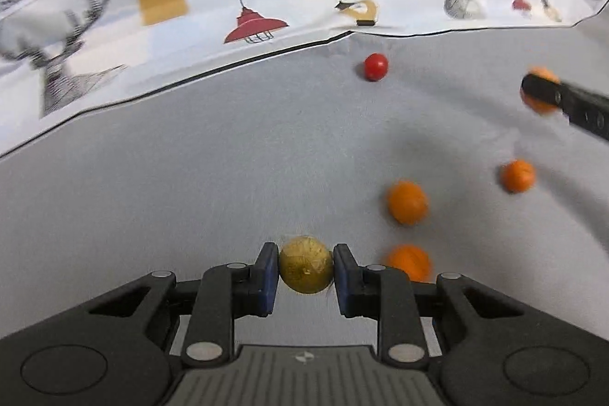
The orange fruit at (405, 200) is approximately 3 cm in width.
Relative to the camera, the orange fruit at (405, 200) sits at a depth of 28 cm.
